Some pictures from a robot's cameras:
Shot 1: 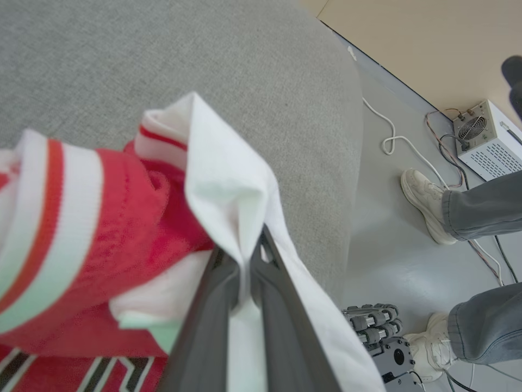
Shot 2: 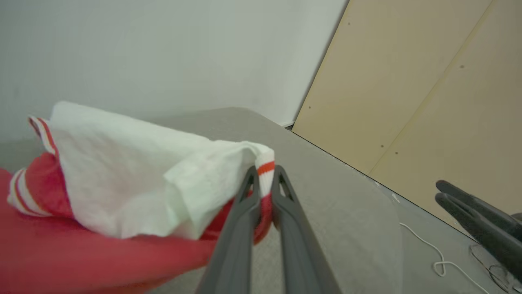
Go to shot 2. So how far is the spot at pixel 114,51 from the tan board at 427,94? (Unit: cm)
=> 113.3 centimeters
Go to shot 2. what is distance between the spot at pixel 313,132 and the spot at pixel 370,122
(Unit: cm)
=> 35.0 centimeters
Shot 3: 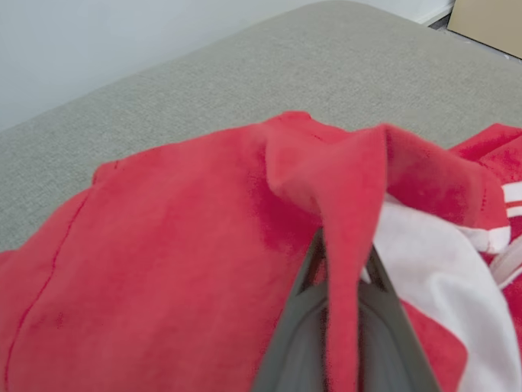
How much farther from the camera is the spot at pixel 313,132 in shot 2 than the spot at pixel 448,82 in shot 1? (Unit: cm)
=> 29.9 centimeters
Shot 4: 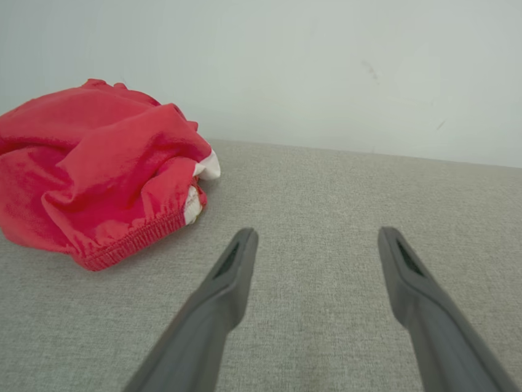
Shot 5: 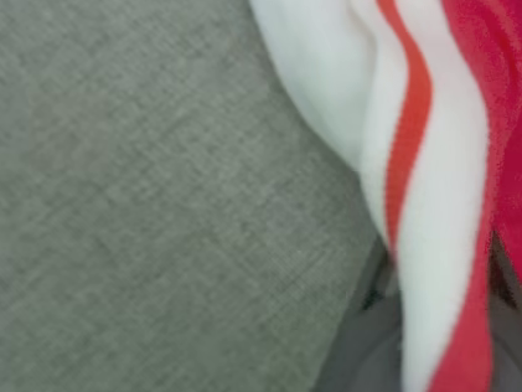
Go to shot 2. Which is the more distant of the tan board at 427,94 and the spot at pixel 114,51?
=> The tan board at 427,94
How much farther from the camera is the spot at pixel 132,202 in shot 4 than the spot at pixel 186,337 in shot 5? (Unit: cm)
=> 11.9 centimeters
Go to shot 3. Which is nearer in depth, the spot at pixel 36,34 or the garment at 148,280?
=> The garment at 148,280
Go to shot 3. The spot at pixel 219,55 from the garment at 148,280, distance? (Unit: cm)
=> 30.0 centimeters
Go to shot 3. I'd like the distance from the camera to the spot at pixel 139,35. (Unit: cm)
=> 51.3 centimeters
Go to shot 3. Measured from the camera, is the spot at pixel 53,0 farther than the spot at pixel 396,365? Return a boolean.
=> True
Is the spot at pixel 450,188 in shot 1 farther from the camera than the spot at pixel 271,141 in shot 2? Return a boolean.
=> True
